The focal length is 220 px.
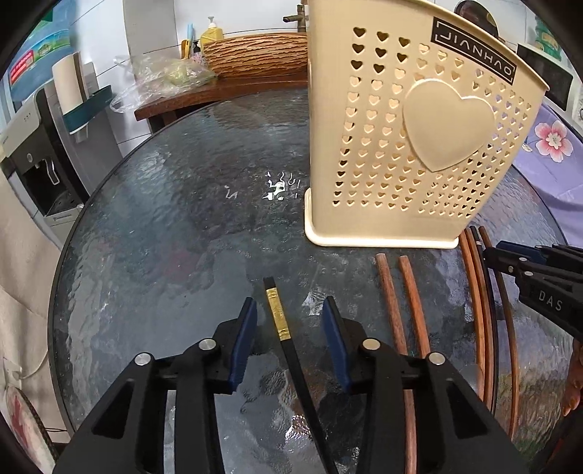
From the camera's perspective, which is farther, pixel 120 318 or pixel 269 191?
pixel 269 191

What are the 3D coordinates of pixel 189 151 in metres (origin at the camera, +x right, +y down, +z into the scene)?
(-0.134, -0.124, 0.255)

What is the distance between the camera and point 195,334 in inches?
4.79

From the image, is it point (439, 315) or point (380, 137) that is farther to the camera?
point (439, 315)

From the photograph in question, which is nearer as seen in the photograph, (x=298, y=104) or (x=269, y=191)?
(x=269, y=191)

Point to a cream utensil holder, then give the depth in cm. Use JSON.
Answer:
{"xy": [412, 139], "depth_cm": 8.6}

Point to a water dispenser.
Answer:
(40, 153)

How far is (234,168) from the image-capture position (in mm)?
222

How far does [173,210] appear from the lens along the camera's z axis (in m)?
0.186

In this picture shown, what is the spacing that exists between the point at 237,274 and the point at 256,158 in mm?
144

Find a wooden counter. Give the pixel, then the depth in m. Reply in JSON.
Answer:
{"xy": [219, 93], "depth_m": 0.484}

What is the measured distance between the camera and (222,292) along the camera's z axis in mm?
139

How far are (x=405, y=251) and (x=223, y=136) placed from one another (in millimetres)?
268

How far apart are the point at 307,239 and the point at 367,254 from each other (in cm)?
4.5

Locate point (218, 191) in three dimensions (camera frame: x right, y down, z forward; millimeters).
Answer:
(-69, -50, 199)

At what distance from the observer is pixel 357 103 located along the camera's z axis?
0.250 feet

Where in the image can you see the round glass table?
(175, 219)

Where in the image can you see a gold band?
(279, 319)

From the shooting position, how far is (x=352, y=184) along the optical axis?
118mm

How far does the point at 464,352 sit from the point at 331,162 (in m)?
0.151

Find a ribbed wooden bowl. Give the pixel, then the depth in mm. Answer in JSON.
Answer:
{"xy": [255, 55], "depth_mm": 433}

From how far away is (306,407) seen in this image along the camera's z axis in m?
0.096

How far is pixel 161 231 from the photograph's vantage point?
171 millimetres
